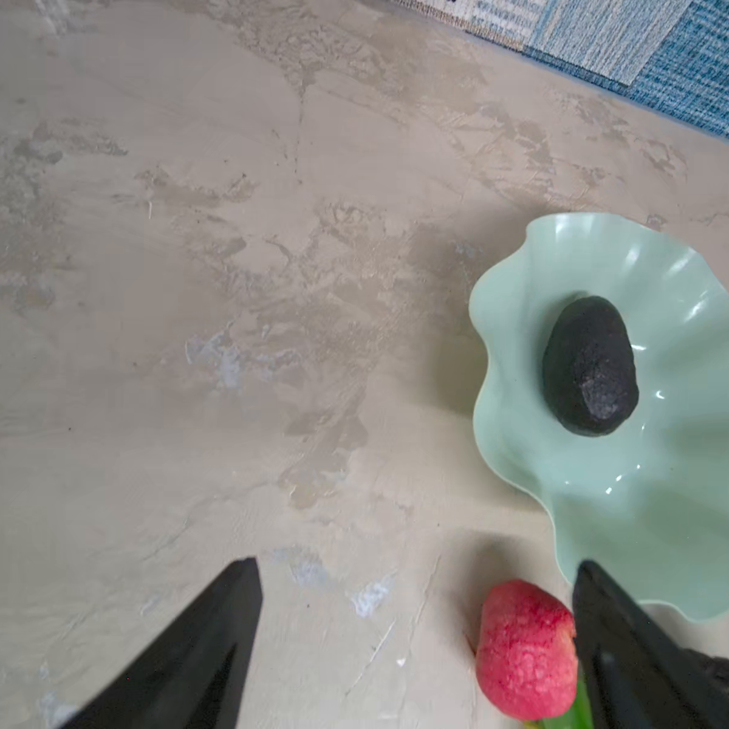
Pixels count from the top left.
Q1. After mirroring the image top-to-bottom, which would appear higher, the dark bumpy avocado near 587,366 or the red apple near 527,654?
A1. the red apple

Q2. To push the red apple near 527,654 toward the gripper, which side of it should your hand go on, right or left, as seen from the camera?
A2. right

